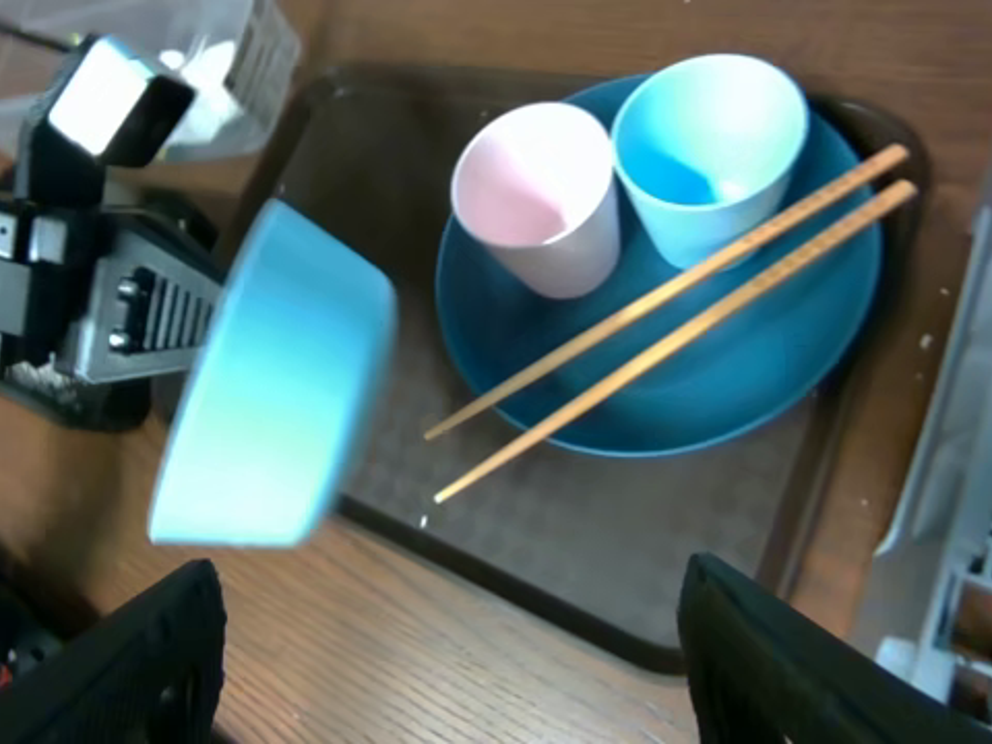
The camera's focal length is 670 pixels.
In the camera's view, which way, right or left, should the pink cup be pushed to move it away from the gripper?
right
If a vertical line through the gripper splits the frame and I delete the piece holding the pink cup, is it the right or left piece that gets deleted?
right
